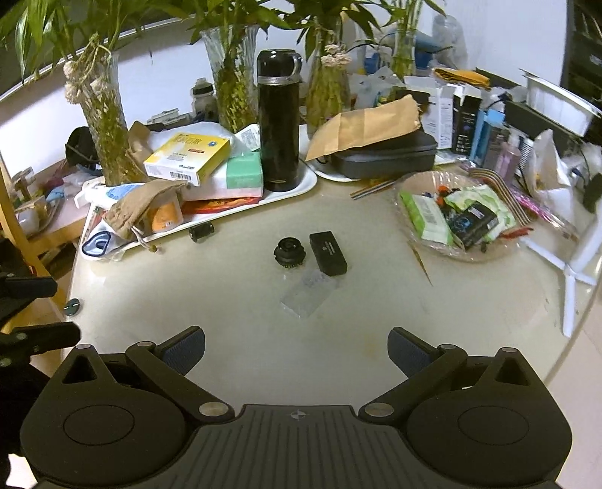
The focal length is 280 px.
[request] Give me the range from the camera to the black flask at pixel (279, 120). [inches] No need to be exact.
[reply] 16 inches
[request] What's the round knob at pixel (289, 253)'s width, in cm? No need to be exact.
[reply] 4 centimeters
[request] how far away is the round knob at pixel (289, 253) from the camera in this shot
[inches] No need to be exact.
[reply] 14 inches
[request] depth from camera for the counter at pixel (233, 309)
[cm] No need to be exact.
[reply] 32 centimeters
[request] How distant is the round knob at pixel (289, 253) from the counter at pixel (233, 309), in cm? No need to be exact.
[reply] 10 centimeters
